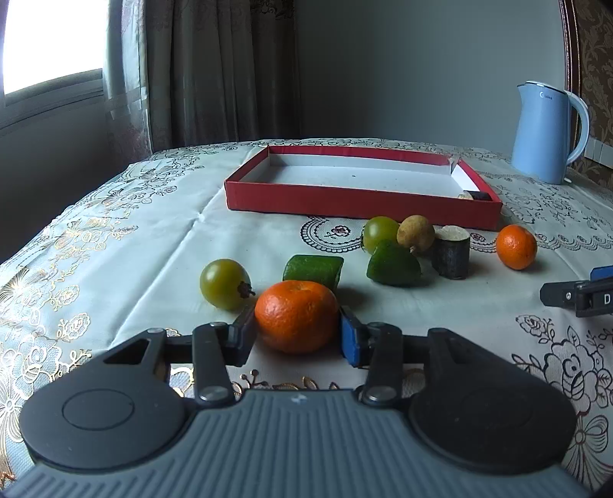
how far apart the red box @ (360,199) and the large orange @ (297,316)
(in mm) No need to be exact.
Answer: 175 mm.
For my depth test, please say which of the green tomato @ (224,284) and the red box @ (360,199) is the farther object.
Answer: The red box.
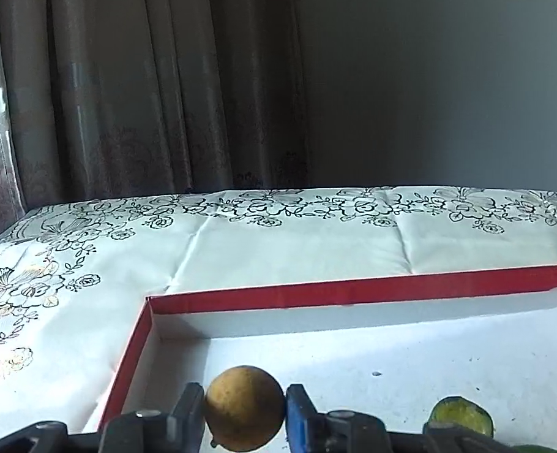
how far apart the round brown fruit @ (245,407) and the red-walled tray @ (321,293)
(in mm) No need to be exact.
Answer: 168 mm.
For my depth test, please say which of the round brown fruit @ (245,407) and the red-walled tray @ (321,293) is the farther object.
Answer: The red-walled tray.
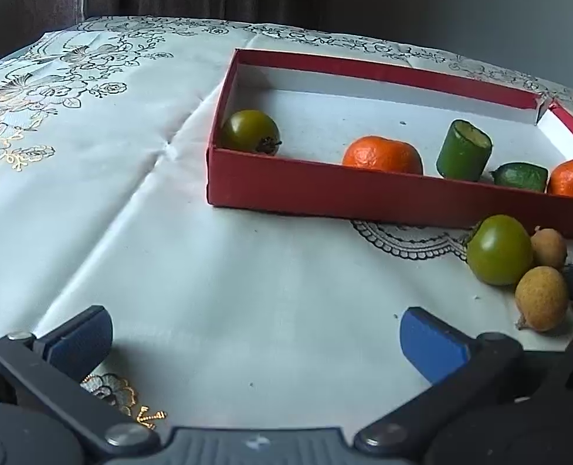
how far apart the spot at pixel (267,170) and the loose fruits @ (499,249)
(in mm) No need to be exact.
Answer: 119 mm.
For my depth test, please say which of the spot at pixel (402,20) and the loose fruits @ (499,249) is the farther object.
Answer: The spot at pixel (402,20).
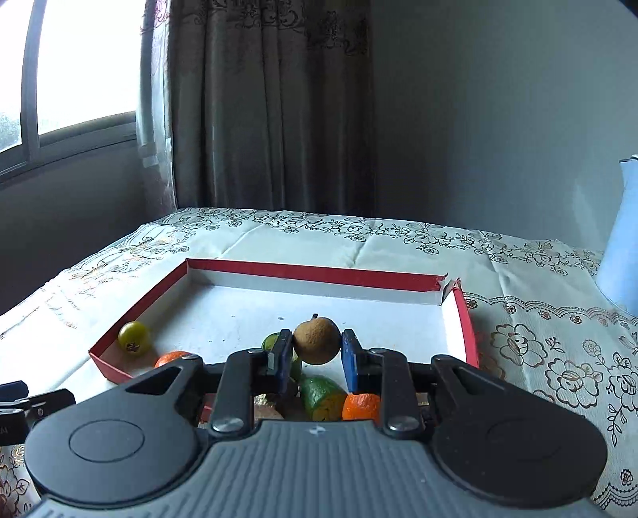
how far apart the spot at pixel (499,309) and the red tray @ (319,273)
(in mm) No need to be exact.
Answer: 214 mm.
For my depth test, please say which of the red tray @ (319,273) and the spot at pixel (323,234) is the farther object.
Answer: The spot at pixel (323,234).
